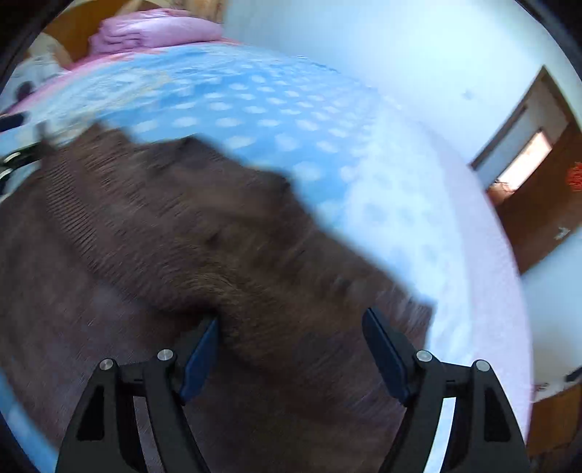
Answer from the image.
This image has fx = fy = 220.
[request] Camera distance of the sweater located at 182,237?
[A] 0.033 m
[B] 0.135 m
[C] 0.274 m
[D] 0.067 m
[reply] B
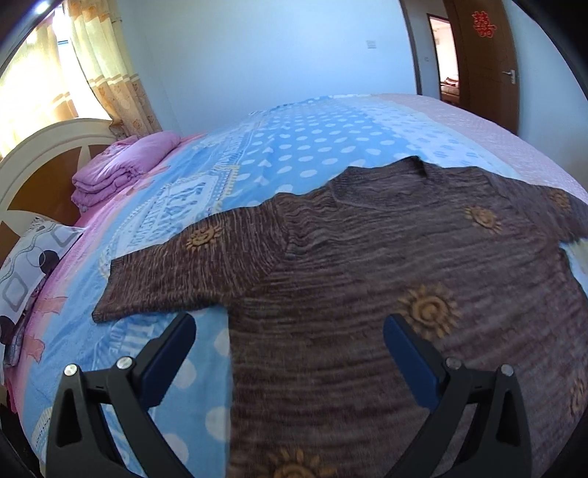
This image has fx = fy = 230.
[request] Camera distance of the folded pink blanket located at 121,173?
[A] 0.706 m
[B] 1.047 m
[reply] A
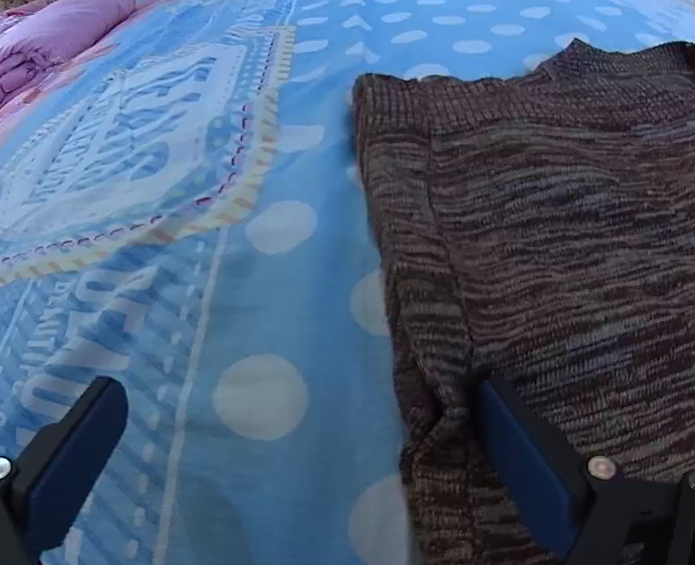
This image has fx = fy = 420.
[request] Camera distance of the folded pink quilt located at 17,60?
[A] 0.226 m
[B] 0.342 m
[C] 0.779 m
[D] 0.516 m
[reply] D
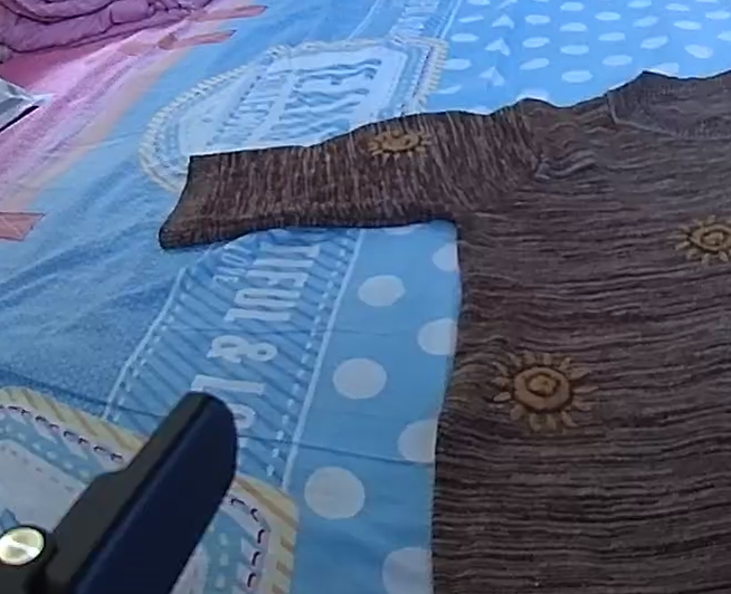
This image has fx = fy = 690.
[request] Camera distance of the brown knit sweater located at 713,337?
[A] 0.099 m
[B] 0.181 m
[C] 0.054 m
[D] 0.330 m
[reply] D
